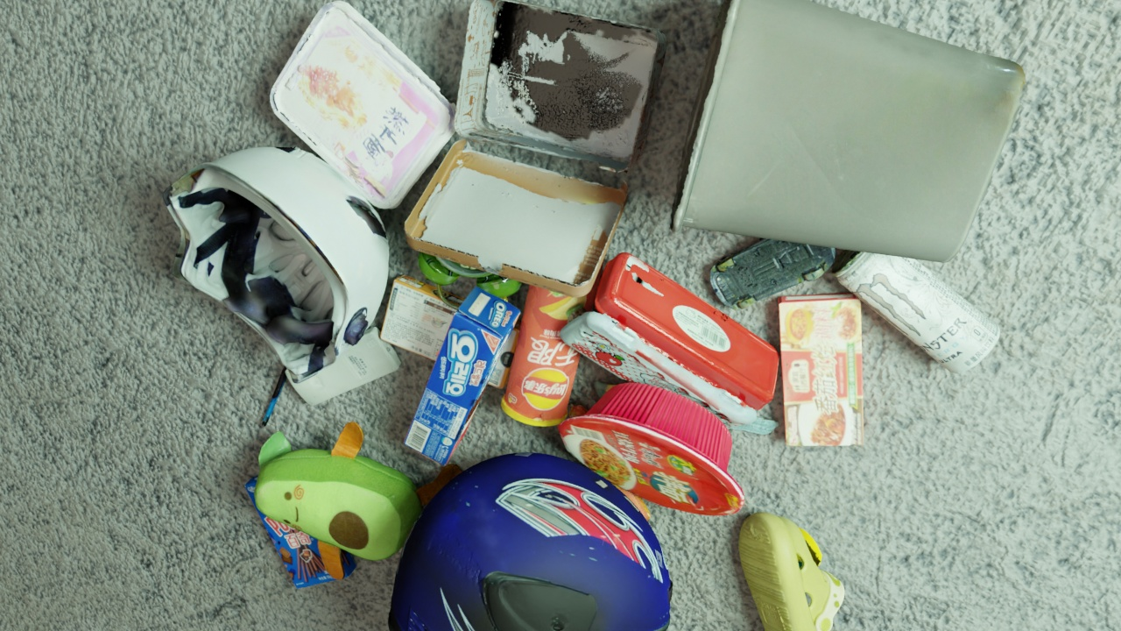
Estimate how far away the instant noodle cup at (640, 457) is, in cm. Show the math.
Opposite edges: (562, 421), (743, 506)
Actual span ≈ 19.8 cm
Apparent span = √((743 - 562)² + (506 - 421)²) = 200 px
Focal length ≈ 800 px
Distance = focal length · actual span / apparent span = 800 · 19.8 / 200 = 79.2 cm
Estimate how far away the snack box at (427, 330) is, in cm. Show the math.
Opposite edges: (388, 299), (512, 349)
Actual span ≈ 14.6 cm
Apparent span = √((512 - 388)² + (349 - 299)²) = 134 px
Distance = focal length · actual span / apparent span = 800 · 14.6 / 134 = 87.2 cm
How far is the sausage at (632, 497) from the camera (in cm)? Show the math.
Opposite edges: (574, 404), (647, 518)
Actual span ≈ 14.9 cm
Apparent span = √((647 - 574)² + (518 - 404)²) = 135 px
Distance = focal length · actual span / apparent span = 800 · 14.9 / 135 = 88.3 cm
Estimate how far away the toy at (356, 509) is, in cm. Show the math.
Opposite edges: (270, 436), (406, 541)
Actual span ≈ 20.1 cm
Apparent span = √((406 - 270)² + (541 - 436)²) = 172 px
Distance = focal length · actual span / apparent span = 800 · 20.1 / 172 = 93.5 cm
